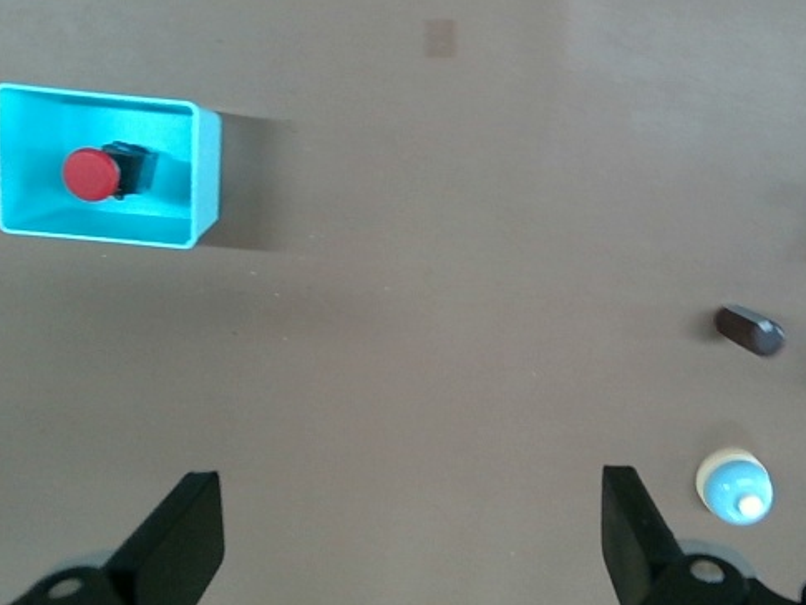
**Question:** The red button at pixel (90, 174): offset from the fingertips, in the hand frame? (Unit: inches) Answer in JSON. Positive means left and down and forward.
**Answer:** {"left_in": 9.9, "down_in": -3.3, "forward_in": 11.8}

